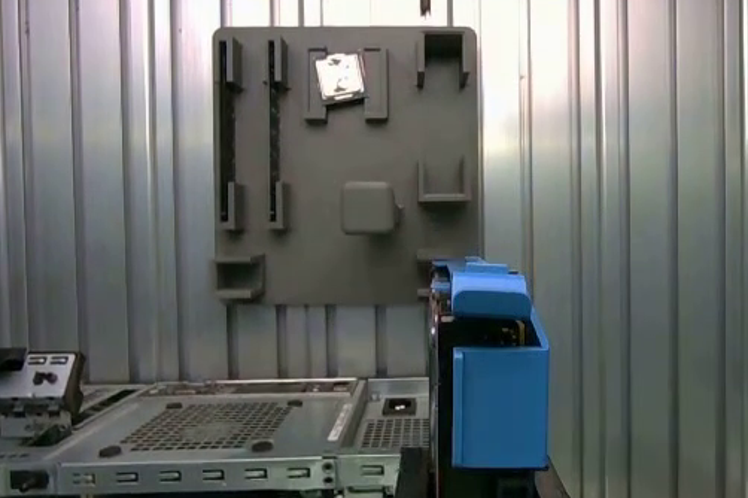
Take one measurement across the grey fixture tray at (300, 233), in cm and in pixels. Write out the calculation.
True span ~ 21.4 cm
Opposite edges: (346, 27), (346, 303)
Span in the image = 303 - 27 = 276 px
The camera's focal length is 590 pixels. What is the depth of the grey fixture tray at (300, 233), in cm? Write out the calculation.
Depth = focal length * true span / span in the image = 590 * 21.4 / 276 = 45.7 cm
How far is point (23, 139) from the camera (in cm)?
45.5
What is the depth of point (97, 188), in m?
0.459
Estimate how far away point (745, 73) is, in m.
0.476
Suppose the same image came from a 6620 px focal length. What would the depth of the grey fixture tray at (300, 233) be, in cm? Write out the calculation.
Depth = focal length * true span / span in the image = 6620 * 21.4 / 276 = 513.3 cm
